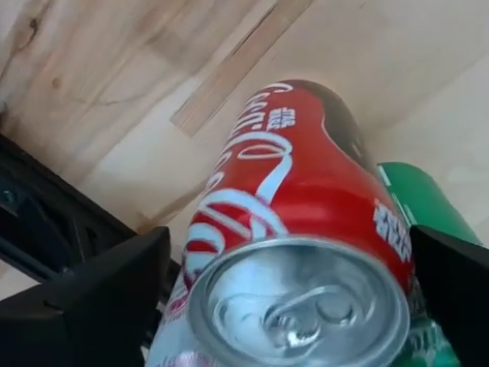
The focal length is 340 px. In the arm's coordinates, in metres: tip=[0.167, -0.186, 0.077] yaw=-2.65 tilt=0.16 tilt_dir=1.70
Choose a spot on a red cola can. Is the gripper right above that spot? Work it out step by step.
Red cola can: pixel (289, 233)
Spot straight below the gripper: (292, 242)
Offset right in the image ≈ -0.002 m
Offset up in the image ≈ 0.024 m
Image right, in the arm's axes = (cos(yaw), sin(yaw)) = (cos(-2.65), sin(-2.65)) = (-0.882, -0.472)
Image up, in the arm's axes = (-sin(yaw), cos(yaw)) = (0.472, -0.882)
Move = offset right × image right + offset up × image up = -0.002 × (-0.882, -0.472) + 0.024 × (0.472, -0.882) = (0.013, -0.020) m
New position = tip + move = (0.167, -0.186) + (0.013, -0.020) = (0.180, -0.206) m
Length of the move = √(0.013² + (-0.020)²) = 0.024 m
Lined up (within 0.02 m)? 0.024 ≥ 0.02, so no
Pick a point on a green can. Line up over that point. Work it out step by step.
Green can: pixel (429, 206)
Spot straight below the gripper: (292, 242)
Offset right in the image ≈ 0.062 m
Offset up in the image ≈ -0.011 m (measured in the arm's xy plane; from this camera angle, the point appears above the landing spot)
Image right, in the arm's axes = (cos(yaw), sin(yaw)) = (cos(-2.65), sin(-2.65)) = (-0.882, -0.472)
Image up, in the arm's axes = (-sin(yaw), cos(yaw)) = (0.472, -0.882)
Move = offset right × image right + offset up × image up = 0.062 × (-0.882, -0.472) + (-0.011) × (0.472, -0.882) = (-0.060, -0.020) m
New position = tip + move = (0.167, -0.186) + (-0.060, -0.020) = (0.107, -0.206) m
Length of the move = √((-0.060)² + (-0.020)²) = 0.063 m
Lined up before moving (within 0.02 m)? 0.063 ≥ 0.02, so no
